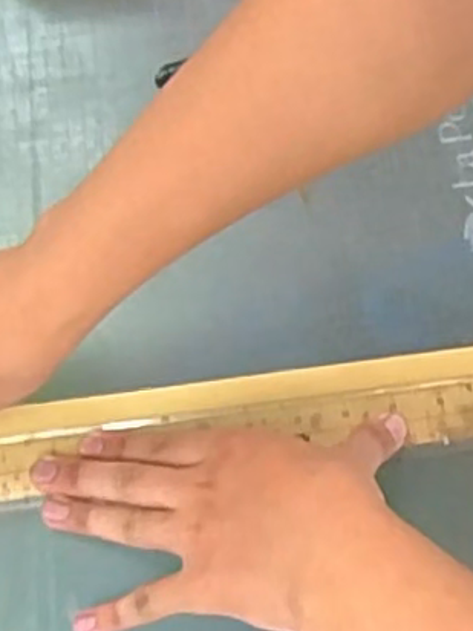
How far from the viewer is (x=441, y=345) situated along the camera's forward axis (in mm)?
493

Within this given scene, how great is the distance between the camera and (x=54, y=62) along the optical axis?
545 millimetres

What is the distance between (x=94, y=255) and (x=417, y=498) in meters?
0.22

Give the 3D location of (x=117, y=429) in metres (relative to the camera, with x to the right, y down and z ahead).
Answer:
(-0.061, 0.057, 0.477)

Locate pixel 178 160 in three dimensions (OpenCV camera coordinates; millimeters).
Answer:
(-21, -56, 323)

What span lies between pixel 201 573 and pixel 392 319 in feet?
0.59

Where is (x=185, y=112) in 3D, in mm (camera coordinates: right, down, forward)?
(-18, -73, 320)

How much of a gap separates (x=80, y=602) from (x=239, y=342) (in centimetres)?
15.1

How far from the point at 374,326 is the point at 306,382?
50 millimetres

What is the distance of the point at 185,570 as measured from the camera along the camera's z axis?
15.92 inches

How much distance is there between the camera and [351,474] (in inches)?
14.56

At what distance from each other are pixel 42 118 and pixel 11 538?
237mm

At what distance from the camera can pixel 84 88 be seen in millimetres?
539

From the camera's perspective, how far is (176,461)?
442mm

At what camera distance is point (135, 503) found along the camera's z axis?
1.446 feet

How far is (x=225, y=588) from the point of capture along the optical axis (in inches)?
15.18

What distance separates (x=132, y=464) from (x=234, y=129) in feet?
0.67

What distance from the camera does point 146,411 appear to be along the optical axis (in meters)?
0.48
